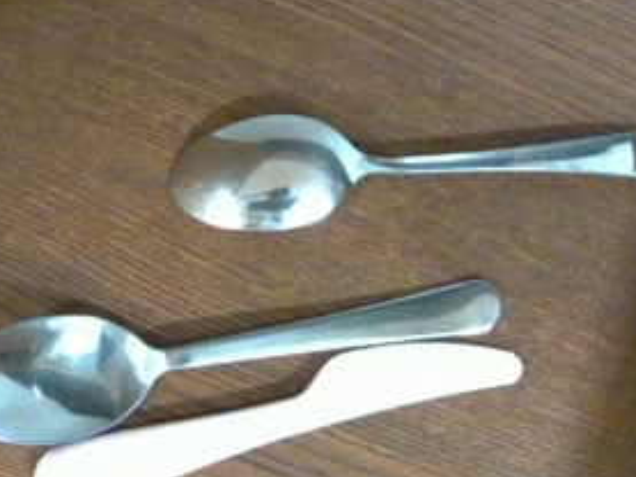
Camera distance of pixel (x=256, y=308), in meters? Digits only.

0.266

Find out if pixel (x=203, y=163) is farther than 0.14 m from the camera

yes

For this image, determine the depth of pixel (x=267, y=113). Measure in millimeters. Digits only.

283

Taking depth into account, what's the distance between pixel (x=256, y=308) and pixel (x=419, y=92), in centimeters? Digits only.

10.5

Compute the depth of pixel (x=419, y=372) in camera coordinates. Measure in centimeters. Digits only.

27.0

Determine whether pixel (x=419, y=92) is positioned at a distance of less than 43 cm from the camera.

yes

